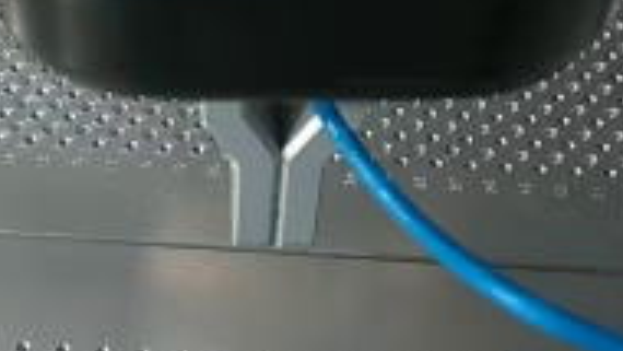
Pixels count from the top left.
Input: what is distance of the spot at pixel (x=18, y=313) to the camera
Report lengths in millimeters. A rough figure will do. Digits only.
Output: 499
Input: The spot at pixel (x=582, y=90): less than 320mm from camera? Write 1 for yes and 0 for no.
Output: 0
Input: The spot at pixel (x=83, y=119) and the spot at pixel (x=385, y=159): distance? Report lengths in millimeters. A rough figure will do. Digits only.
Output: 182
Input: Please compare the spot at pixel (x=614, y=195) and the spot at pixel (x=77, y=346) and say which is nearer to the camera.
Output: spot at pixel (x=77, y=346)
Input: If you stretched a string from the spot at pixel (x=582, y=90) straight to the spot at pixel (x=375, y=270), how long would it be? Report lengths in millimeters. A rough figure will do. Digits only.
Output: 201
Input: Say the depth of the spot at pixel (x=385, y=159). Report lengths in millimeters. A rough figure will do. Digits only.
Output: 595
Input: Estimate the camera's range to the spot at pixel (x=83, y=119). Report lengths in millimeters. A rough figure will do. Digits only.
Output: 590
